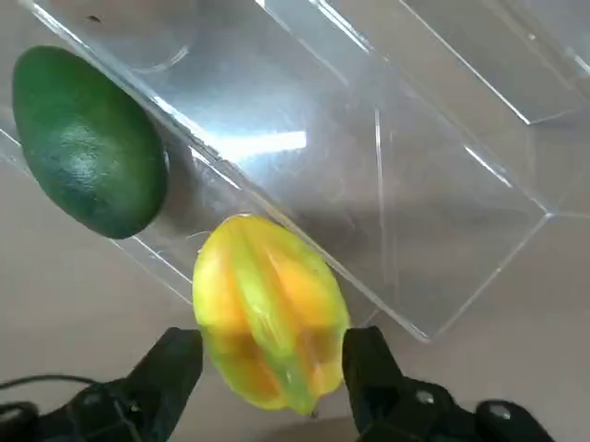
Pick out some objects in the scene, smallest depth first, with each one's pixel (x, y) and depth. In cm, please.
1. green avocado: [90, 147]; 15.1 cm
2. clear plastic container: [284, 111]; 23.1 cm

